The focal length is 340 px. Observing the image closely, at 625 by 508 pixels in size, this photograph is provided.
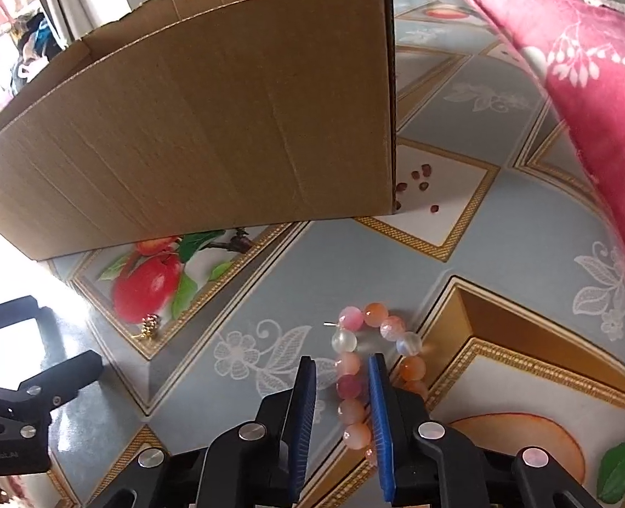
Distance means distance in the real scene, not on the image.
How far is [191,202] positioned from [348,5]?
117mm

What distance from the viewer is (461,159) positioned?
0.554ft

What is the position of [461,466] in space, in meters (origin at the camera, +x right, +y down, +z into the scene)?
(0.033, 0.047, 0.059)

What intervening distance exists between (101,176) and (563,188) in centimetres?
23.4

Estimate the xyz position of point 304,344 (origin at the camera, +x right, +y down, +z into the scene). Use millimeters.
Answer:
(-4, 37, 137)

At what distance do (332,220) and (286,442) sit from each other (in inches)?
4.54

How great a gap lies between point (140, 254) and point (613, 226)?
0.27 m

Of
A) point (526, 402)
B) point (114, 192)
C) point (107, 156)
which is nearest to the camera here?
point (526, 402)

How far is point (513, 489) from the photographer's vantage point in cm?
5.4

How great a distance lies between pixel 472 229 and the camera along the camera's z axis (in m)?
0.14

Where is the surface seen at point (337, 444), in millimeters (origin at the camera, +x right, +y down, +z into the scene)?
(8, 71, 111)

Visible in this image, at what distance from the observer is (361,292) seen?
143 mm

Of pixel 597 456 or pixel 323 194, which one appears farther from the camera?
pixel 323 194

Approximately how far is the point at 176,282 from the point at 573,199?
214mm

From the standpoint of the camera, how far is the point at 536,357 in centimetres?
10.3

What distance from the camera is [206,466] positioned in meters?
0.06

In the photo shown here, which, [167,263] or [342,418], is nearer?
[342,418]

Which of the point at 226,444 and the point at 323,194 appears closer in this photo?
the point at 226,444

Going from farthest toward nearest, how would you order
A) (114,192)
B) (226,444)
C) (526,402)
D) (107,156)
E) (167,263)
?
(167,263) > (114,192) > (107,156) > (526,402) > (226,444)

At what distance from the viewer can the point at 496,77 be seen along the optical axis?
206 millimetres

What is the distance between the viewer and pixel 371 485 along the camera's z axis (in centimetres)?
10.0

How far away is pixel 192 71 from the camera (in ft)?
0.32
